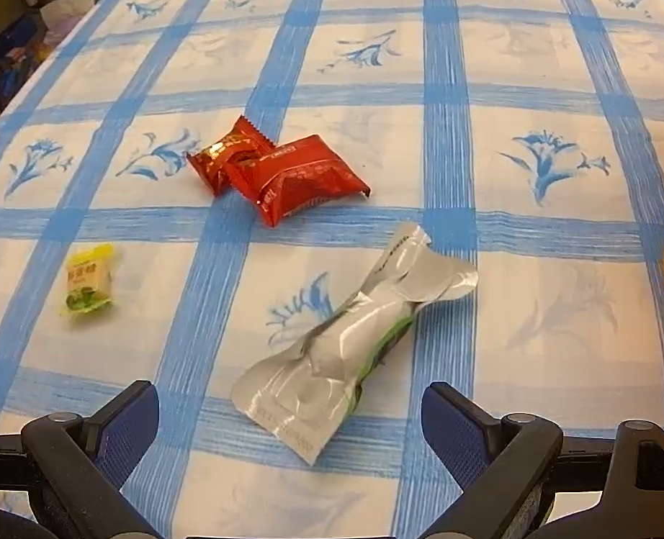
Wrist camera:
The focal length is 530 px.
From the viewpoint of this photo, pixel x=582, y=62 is 342 millimeters away.
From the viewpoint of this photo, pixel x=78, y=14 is 1037 millimeters away.
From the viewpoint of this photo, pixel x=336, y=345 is 222 millimeters away.
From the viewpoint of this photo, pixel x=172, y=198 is 313 millimeters away.
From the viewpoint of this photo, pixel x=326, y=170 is 278 millimeters away.
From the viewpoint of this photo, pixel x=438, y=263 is 239 millimeters away.
